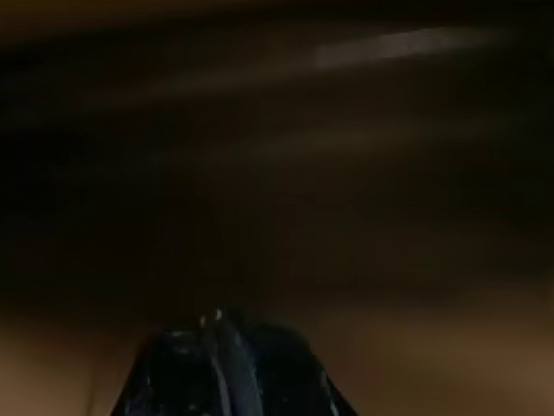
how far away is the surface at x=259, y=357 from the camera in this shot
(Unit: cm) A rough figure will do. Spell it out.
seven centimetres
Need depth of the surface at x=253, y=412 from the camera. (Unit: cm) A rough figure will do. Spell it out.
seven centimetres
Is the surface at x=526, y=298 or the surface at x=362, y=70 the nearer one?
the surface at x=526, y=298
Using depth, how far is the surface at x=415, y=56 from the surface at x=362, y=70 (cm)? A rough figure will do. Spell it out.
one centimetre
Of the surface at x=415, y=56 and the surface at x=267, y=408, which has the smaller depth?
the surface at x=267, y=408
Compute the depth of the surface at x=169, y=351 in camera coordinates. (Unit: cm) A rough figure will do. Spell it out.
seven centimetres
I want to know how far the surface at x=267, y=408 is from the surface at x=526, y=298. (Unit: cm) A rough figure will do. Spell it out.
seven centimetres
